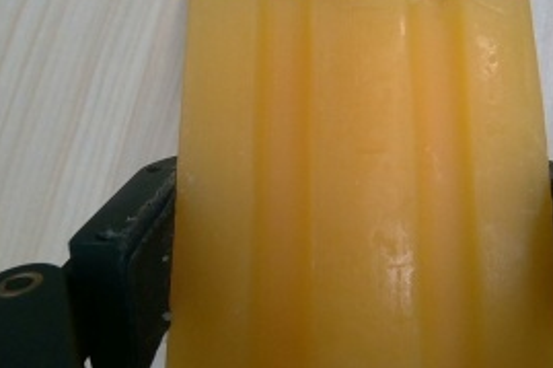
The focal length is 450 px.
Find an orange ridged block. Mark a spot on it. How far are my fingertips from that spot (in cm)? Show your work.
Where the fingertips would meet: pixel (352, 184), depth ≈ 11.4 cm
Orange ridged block: pixel (364, 258), depth ≈ 7.5 cm
Ahead = object depth − fingertip depth = 7.5 − 11.4 = -3.9 cm
Right of the fingertips ≈ -0.1 cm
Down from the fingertips ≈ 1.0 cm
Total distance = √(ahead² + right² + down²) = √((-3.9)² + (-0.1)² + 1.0²) = 4.0 cm
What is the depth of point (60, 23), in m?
0.234
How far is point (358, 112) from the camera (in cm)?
7.9
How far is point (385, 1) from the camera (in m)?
0.082
